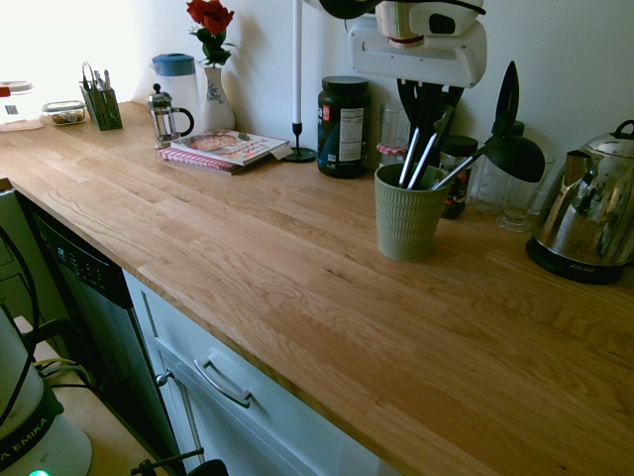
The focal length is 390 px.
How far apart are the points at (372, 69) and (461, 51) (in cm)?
14.4
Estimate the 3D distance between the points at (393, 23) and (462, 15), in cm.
8.0
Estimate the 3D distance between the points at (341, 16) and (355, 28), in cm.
13.8
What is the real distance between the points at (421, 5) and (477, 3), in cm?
6.8
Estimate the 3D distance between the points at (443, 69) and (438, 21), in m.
0.072
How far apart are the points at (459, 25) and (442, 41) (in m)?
0.032
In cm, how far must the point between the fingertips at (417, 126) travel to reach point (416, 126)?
1.6
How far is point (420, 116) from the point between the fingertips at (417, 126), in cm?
3.4
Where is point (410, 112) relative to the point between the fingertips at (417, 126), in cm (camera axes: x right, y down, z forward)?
-1.8, -1.4, -2.8
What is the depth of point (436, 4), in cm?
46.0
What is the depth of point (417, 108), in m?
0.602
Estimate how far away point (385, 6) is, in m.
0.473
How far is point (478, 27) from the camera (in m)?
0.478
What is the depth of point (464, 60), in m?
0.491
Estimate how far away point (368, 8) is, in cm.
42.5
